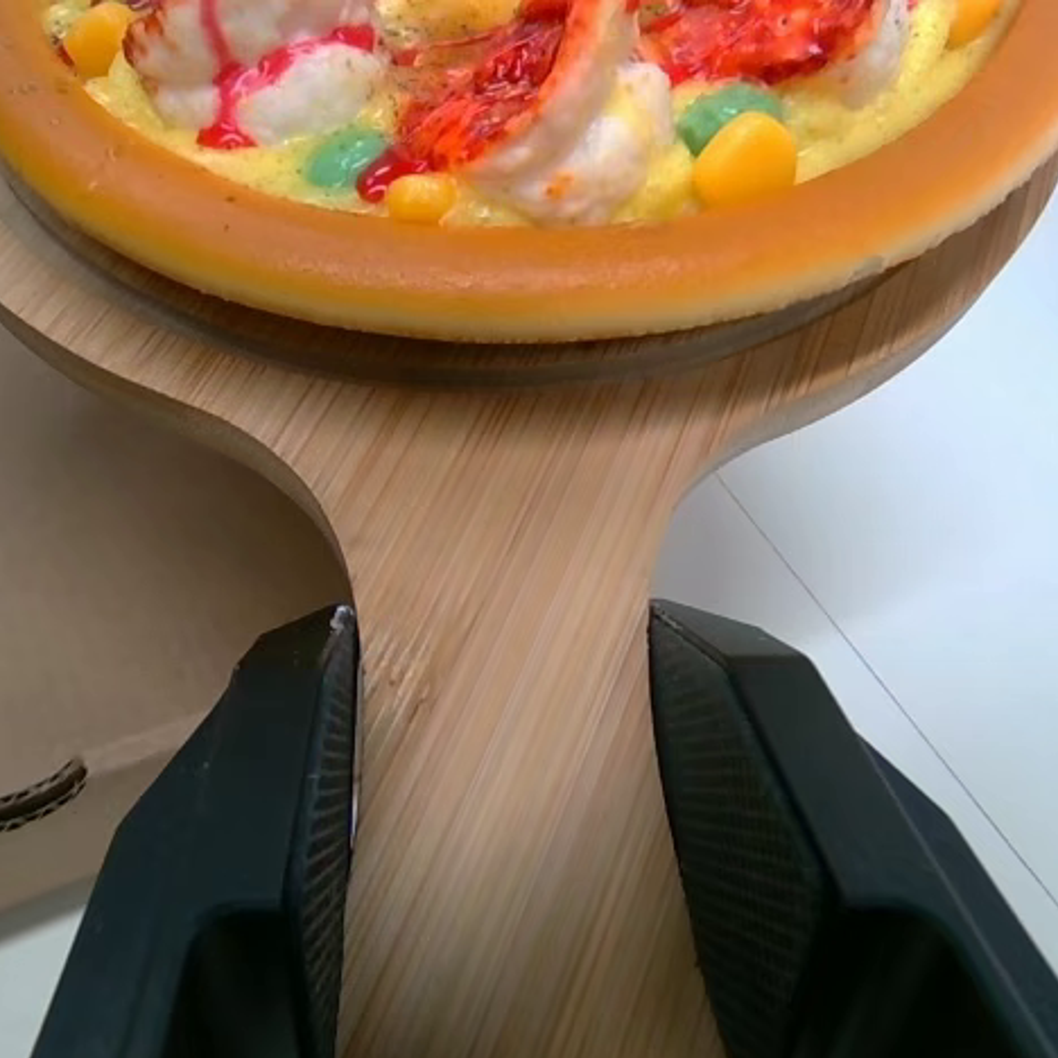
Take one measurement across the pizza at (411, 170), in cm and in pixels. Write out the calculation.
Physical size ≈ 12.7 cm
Edges: (14, 170), (1032, 170)
Size in pixels = 1032 − 14 = 1018 px
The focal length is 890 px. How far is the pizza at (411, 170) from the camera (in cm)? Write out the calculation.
Distance = focal length × physical size ÷ size in pixels = 890 × 12.7 ÷ 1018 = 11.1 cm
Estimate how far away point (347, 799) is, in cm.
8.2
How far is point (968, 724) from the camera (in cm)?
22.8
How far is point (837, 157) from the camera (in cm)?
11.1
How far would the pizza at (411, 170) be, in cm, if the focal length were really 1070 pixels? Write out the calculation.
Distance = focal length × physical size ÷ size in pixels = 1070 × 12.7 ÷ 1018 = 13.3 cm
